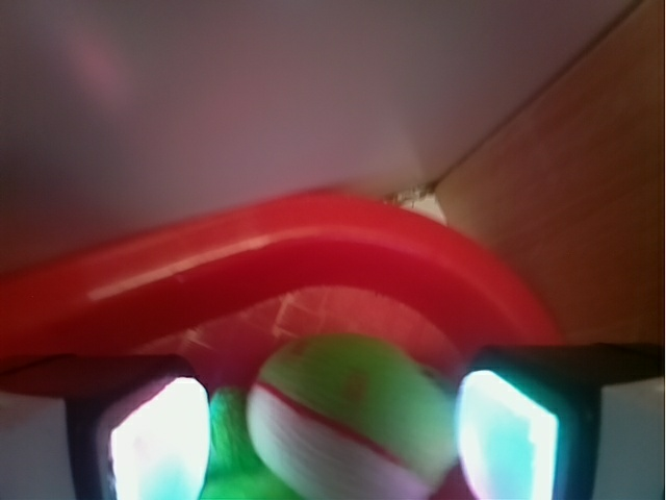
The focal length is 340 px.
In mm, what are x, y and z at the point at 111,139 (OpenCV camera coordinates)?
(-33, -19, 54)

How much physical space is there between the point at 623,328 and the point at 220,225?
97mm

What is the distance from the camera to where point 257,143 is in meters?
0.07

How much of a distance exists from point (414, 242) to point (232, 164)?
4.8cm

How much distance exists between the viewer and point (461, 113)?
0.257 ft

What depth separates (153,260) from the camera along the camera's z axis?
0.07m

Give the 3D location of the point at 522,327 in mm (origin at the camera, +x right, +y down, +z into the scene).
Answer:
(53, 19, 86)

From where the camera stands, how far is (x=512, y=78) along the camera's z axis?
0.07 m

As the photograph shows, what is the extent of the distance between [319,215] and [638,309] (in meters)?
0.07

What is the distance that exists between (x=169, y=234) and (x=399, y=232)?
56 mm

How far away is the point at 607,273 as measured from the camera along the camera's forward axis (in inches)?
2.89

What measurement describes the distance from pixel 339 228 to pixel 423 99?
0.03m

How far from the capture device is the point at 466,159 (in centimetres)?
10.1

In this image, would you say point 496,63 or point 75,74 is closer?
point 75,74

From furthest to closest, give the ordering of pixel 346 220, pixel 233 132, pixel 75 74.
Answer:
pixel 346 220 → pixel 233 132 → pixel 75 74

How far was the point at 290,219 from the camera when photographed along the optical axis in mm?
84

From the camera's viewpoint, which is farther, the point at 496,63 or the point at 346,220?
the point at 346,220

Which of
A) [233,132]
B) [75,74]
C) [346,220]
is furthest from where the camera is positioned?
[346,220]

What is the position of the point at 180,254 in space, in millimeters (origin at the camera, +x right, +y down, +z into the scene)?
(-30, 0, 76)

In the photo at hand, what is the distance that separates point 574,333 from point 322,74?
0.285 feet

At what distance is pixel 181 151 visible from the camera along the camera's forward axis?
0.06 metres

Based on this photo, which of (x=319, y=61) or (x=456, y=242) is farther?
(x=456, y=242)

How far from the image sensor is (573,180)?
0.247 ft
